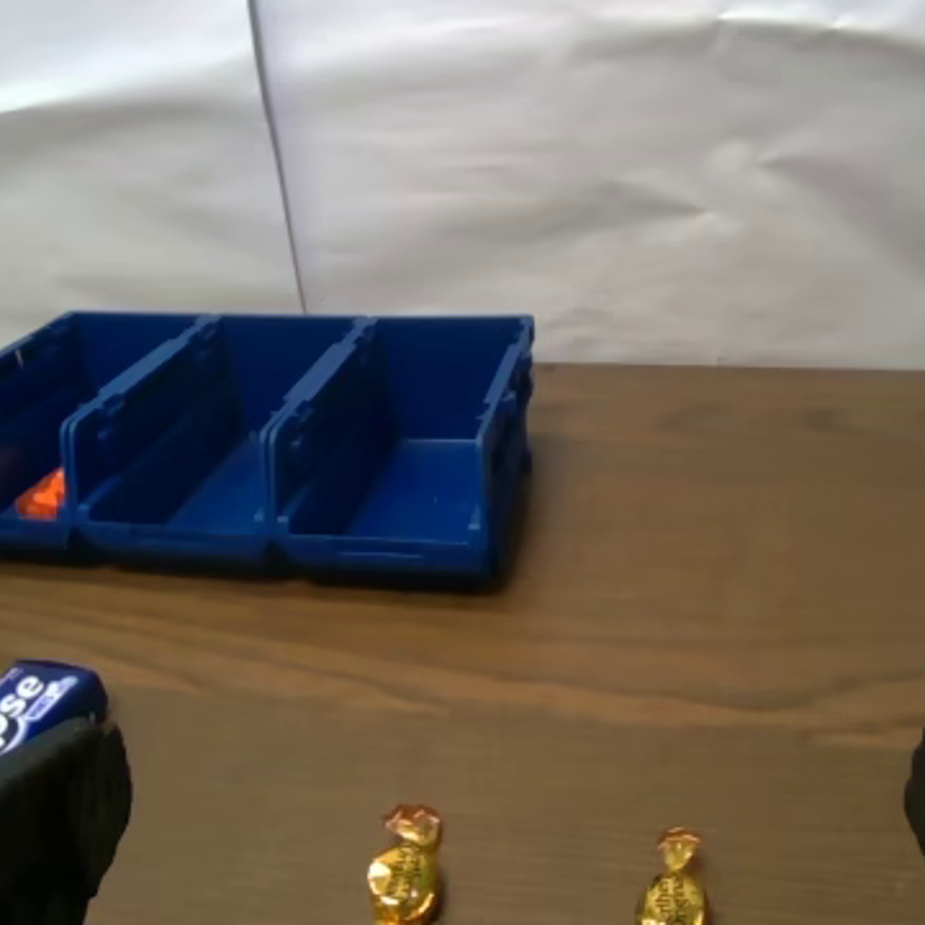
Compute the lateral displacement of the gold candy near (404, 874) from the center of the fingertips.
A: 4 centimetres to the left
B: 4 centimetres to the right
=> A
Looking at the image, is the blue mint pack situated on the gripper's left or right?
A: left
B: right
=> A
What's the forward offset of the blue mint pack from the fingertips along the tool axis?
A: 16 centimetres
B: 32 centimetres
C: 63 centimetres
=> A
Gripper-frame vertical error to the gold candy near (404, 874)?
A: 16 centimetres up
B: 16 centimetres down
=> B
